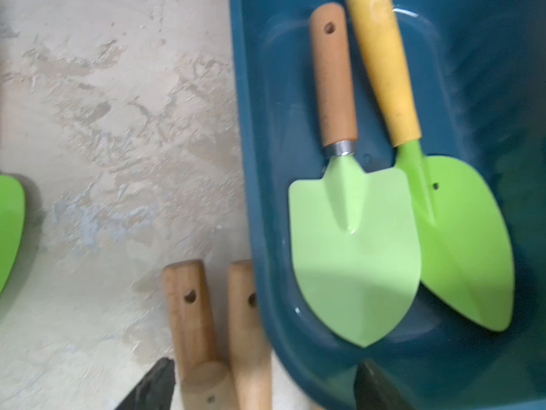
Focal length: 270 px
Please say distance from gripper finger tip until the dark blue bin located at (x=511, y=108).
Approx. 19.0 cm
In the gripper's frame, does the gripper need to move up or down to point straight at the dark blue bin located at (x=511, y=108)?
Up
